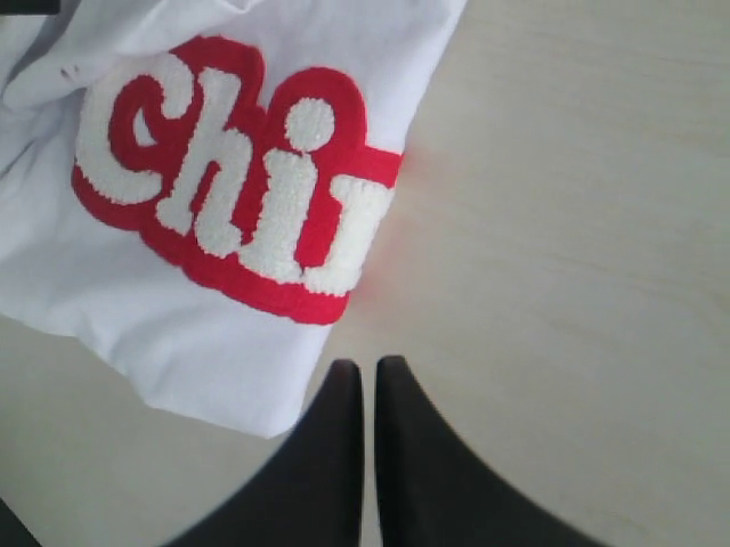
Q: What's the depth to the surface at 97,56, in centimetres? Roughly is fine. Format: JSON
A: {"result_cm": 26}
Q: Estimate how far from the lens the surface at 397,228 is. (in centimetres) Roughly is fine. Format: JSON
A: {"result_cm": 22}
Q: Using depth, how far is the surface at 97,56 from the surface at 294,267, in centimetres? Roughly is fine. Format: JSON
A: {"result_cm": 14}
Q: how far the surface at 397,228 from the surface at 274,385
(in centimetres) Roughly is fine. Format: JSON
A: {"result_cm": 9}
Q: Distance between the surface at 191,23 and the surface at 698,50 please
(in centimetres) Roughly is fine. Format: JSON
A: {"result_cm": 19}
